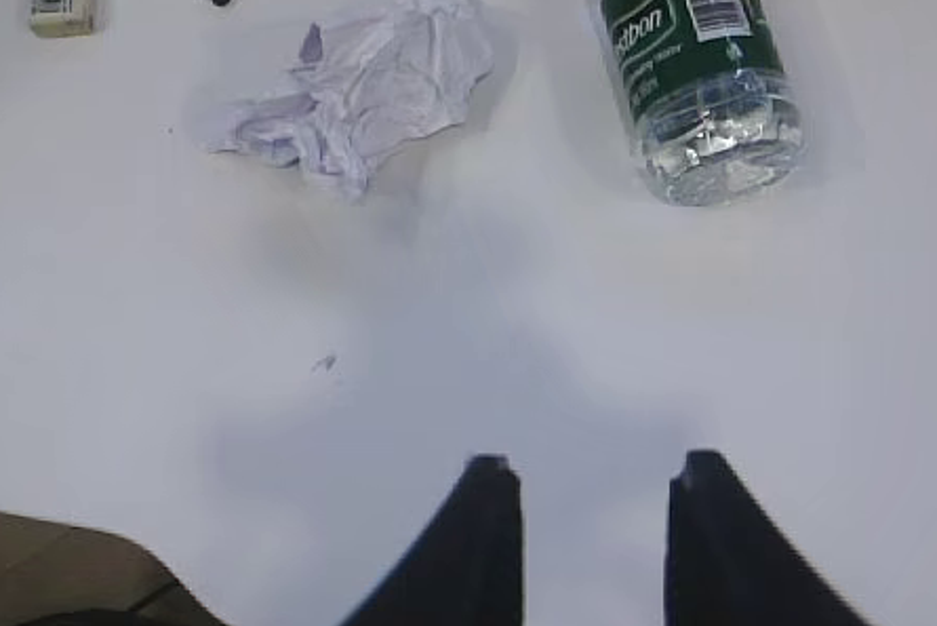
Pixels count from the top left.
right of the claw: the bottle?
(A) No
(B) Yes
B
Still short of the bottle after the jaws advance 11 centimeters straight ahead?
(A) Yes
(B) No
A
